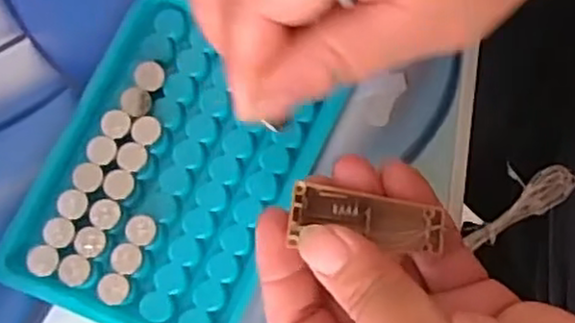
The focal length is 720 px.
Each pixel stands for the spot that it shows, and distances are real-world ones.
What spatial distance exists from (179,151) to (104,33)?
6.2 centimetres

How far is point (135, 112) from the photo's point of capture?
287 millimetres

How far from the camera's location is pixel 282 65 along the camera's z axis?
0.699 ft

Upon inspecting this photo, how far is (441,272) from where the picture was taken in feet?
0.77

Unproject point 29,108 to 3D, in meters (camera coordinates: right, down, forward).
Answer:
(-0.101, -0.020, 0.302)

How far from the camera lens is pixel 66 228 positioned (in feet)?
0.90

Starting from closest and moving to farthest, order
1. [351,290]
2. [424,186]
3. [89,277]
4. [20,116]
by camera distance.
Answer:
[351,290], [424,186], [89,277], [20,116]

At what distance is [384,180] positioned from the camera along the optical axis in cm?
23.7

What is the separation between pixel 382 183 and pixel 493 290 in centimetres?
5.3

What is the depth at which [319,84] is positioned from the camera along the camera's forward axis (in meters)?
0.22

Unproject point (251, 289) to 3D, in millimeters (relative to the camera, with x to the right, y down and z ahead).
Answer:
(-13, 48, 270)

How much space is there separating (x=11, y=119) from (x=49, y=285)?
72mm

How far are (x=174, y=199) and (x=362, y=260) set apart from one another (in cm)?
9.8

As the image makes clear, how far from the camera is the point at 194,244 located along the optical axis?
27.6 centimetres

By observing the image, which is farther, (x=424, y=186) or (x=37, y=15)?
(x=37, y=15)

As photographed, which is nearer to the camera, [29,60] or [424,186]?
[424,186]

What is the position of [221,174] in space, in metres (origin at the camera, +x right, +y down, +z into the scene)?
(-0.025, 0.005, 0.284)

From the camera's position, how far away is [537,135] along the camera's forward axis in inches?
13.99

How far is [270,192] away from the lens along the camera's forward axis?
0.28 m

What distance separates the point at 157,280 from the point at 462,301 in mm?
115

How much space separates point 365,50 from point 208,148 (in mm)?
95

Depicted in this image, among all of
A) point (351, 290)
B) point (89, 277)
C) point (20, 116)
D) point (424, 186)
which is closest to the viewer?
point (351, 290)

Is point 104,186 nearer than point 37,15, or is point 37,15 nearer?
point 104,186
